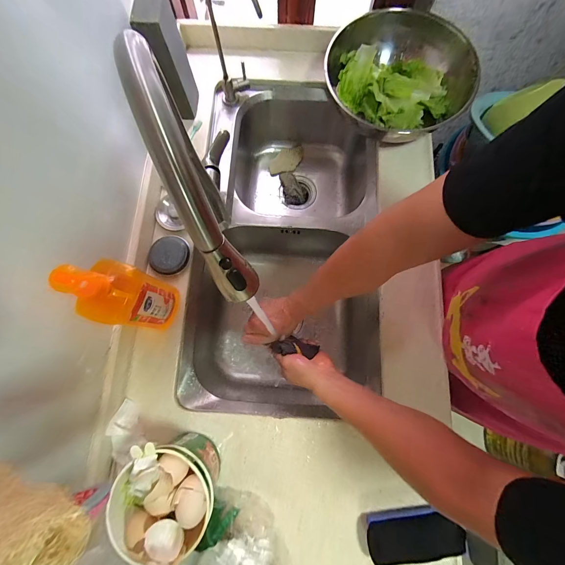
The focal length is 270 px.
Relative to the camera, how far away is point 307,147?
0.818 metres

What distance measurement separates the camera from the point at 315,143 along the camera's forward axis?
2.670ft

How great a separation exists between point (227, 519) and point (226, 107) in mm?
831

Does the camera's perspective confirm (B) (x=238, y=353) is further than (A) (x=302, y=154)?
No

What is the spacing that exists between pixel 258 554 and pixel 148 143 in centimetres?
53.2

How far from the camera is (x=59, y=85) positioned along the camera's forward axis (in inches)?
29.45

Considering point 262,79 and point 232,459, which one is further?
point 262,79

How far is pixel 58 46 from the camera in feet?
2.315

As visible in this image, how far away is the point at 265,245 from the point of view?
0.726 meters

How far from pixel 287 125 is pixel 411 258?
0.596 metres

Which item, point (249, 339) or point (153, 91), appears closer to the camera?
point (153, 91)

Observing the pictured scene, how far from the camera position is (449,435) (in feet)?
1.140

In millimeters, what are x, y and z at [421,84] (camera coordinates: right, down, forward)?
(308, -437, 604)

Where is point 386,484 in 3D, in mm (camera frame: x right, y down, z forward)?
(180, 350, 474)

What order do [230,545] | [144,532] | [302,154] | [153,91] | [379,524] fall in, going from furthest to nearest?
[302,154]
[379,524]
[230,545]
[144,532]
[153,91]

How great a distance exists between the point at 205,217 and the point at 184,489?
1.154ft

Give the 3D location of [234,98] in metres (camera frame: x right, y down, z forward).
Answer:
(-0.118, -0.453, 0.671)

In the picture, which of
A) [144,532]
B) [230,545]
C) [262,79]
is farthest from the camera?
[262,79]

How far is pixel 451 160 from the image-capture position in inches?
30.44

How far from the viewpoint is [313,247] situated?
2.354 ft

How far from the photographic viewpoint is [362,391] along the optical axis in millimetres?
428

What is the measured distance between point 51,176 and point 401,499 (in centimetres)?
88.7

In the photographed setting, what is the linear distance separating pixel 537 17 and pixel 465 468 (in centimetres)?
95.3
